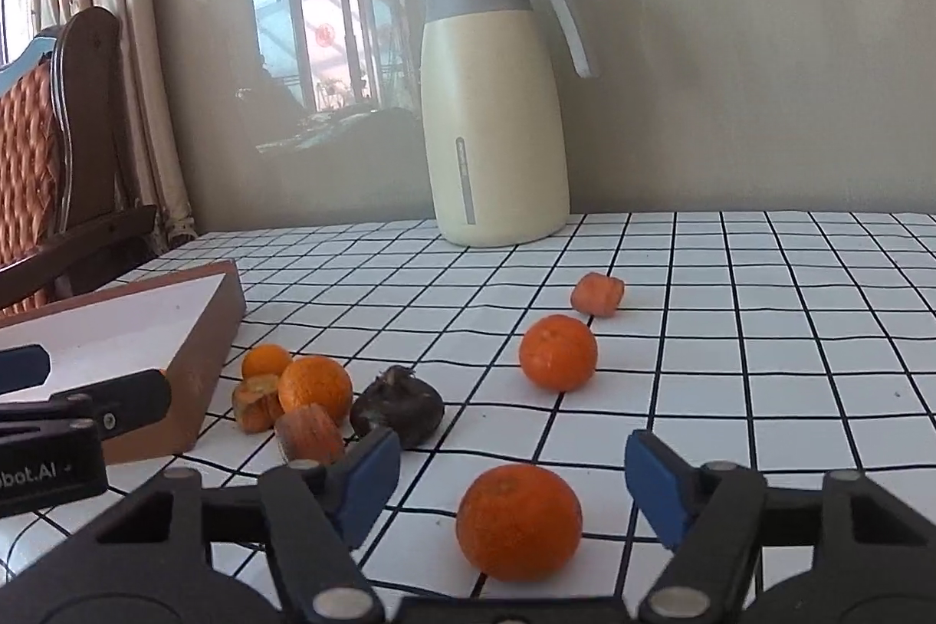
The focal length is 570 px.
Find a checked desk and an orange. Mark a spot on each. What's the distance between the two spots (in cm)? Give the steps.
Checked desk: pixel (835, 337), depth ≈ 29.8 cm
Orange: pixel (518, 521), depth ≈ 16.7 cm
Difference in the image plane ≈ 19.3 cm
Depth difference = 29.8 − 16.7 = 13.1 cm
Straight-line distance = √(difference in the image plane² + depth difference²) = √(19.3² + 13.1²) = 23.3 cm
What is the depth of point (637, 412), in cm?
26.4
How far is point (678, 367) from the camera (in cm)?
29.6
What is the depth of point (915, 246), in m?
0.406
